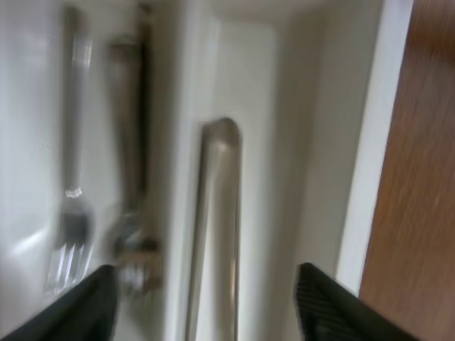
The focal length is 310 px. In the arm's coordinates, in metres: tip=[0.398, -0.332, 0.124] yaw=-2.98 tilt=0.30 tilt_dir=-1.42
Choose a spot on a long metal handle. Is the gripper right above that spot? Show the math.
Long metal handle: at (218, 227)
Where the gripper would land: (207, 192)
Gap right in the picture ≈ 0.008 m
Gap up in the picture ≈ -0.027 m
Picture right, in the arm's axes = (cos(yaw), sin(yaw)) = (cos(-2.98), sin(-2.98)) = (-0.987, -0.161)
Picture up, in the arm's axes = (-sin(yaw), cos(yaw)) = (0.161, -0.987)
Move = gap right × picture right + gap up × picture up = 0.008 × (-0.987, -0.161) + (-0.027) × (0.161, -0.987) = (-0.012, 0.025) m
New position = tip + move = (0.398, -0.332) + (-0.012, 0.025) = (0.386, -0.307) m
Distance to move = √((-0.012)² + 0.025²) = 0.028 m
Lined up (within 0.02 m)? 0.028 ≥ 0.02, so no
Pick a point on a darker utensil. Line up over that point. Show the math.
Darker utensil: at (137, 180)
Where the gripper would land: (207, 192)
Gap right in the picture ≈ -0.047 m
Gap up in the picture ≈ 0.009 m
Picture right, in the arm's axes = (cos(yaw), sin(yaw)) = (cos(-2.98), sin(-2.98)) = (-0.987, -0.161)
Picture up, in the arm's axes = (-sin(yaw), cos(yaw)) = (0.161, -0.987)
Move = gap right × picture right + gap up × picture up = -0.047 × (-0.987, -0.161) + 0.009 × (0.161, -0.987) = (0.048, -0.001) m
New position = tip + move = (0.398, -0.332) + (0.048, -0.001) = (0.446, -0.333) m
Distance to move = √(0.048² + (-0.001)²) = 0.048 m
Lined up to begin with (within 0.02 m)? 0.048 ≥ 0.02, so no
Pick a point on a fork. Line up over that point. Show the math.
Fork: at (72, 218)
Where the gripper would land: (207, 192)
Gap right in the picture ≈ -0.094 m
Gap up in the picture ≈ -0.019 m
Picture right, in the arm's axes = (cos(yaw), sin(yaw)) = (cos(-2.98), sin(-2.98)) = (-0.987, -0.161)
Picture up, in the arm's axes = (-sin(yaw), cos(yaw)) = (0.161, -0.987)
Move = gap right × picture right + gap up × picture up = -0.094 × (-0.987, -0.161) + (-0.019) × (0.161, -0.987) = (0.090, 0.034) m
New position = tip + move = (0.398, -0.332) + (0.090, 0.034) = (0.488, -0.298) m
Distance to move = √(0.090² + 0.034²) = 0.096 m
Lined up to begin with (within 0.02 m)? 0.096 ≥ 0.02, so no
